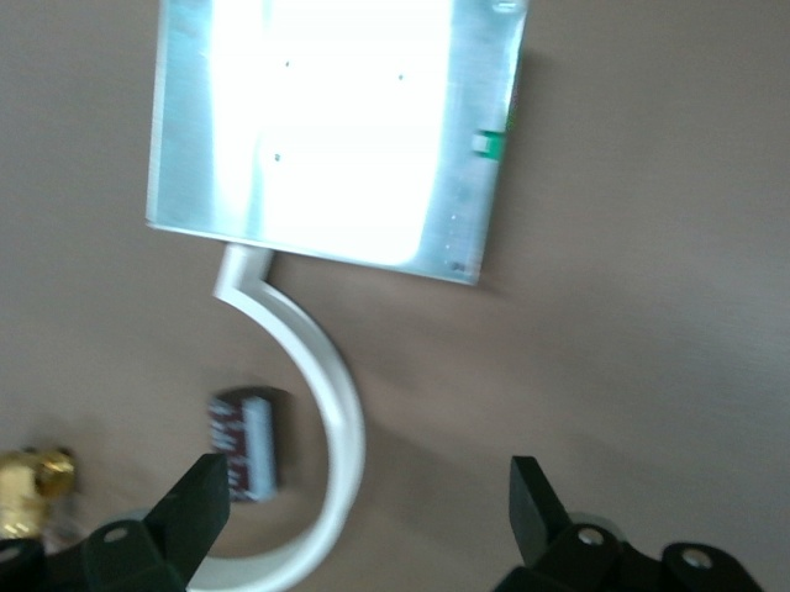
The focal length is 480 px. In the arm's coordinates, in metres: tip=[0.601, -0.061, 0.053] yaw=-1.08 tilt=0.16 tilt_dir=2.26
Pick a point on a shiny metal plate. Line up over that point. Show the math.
Shiny metal plate: at (335, 123)
Where the gripper would land: (397, 418)
Offset right in the picture ~ -0.013 m
Offset up in the picture ~ 0.124 m
Picture right, in the arm's axes = (cos(yaw), sin(yaw)) = (cos(-1.08), sin(-1.08)) = (0.471, -0.882)
Picture up, in the arm's axes = (-sin(yaw), cos(yaw)) = (0.882, 0.471)
Move = offset right * picture right + offset up * picture up = -0.013 * (0.471, -0.882) + 0.124 * (0.882, 0.471) = (0.103, 0.070) m
Goal = tip + move = (0.601, -0.061) + (0.103, 0.070) = (0.704, 0.009) m
Distance to move = sqrt(0.103**2 + 0.070**2) = 0.125 m
Lined up before the move (within 0.02 m)? 0.125 >= 0.02, so no
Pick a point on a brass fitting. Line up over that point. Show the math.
Brass fitting: at (36, 474)
Where the gripper would land: (397, 418)
Offset right in the picture ~ -0.187 m
Offset up in the picture ~ -0.032 m
Picture right, in the arm's axes = (cos(yaw), sin(yaw)) = (cos(-1.08), sin(-1.08)) = (0.471, -0.882)
Picture up, in the arm's axes = (-sin(yaw), cos(yaw)) = (0.882, 0.471)
Move = offset right * picture right + offset up * picture up = -0.187 * (0.471, -0.882) + (-0.032) * (0.882, 0.471) = (-0.116, 0.150) m
Goal = tip + move = (0.601, -0.061) + (-0.116, 0.150) = (0.485, 0.089) m
Distance to move = sqrt((-0.116)**2 + 0.150**2) = 0.190 m
Lined up before the move (within 0.02 m)? 0.190 >= 0.02, so no
